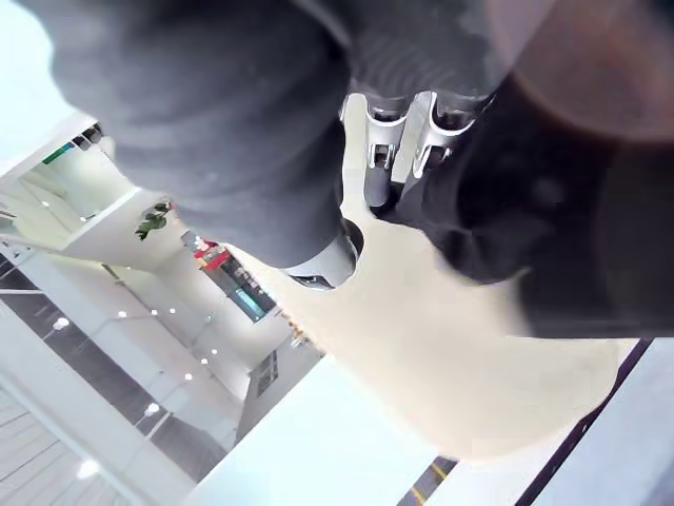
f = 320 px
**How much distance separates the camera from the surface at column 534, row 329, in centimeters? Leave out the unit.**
11.1

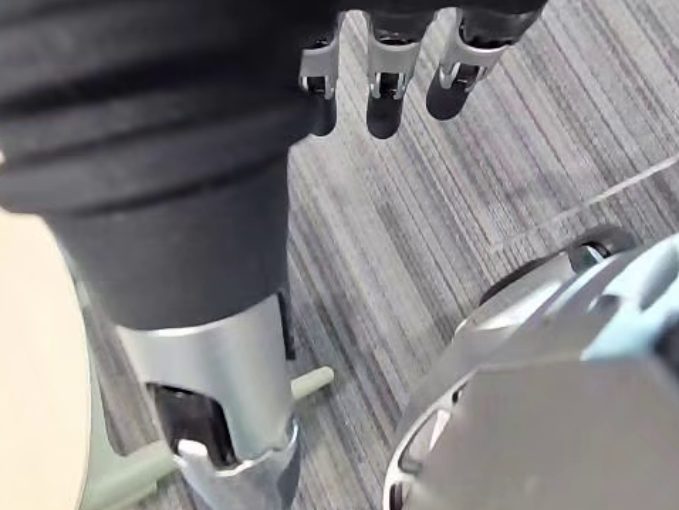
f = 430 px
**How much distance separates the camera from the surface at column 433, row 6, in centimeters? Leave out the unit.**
8.2

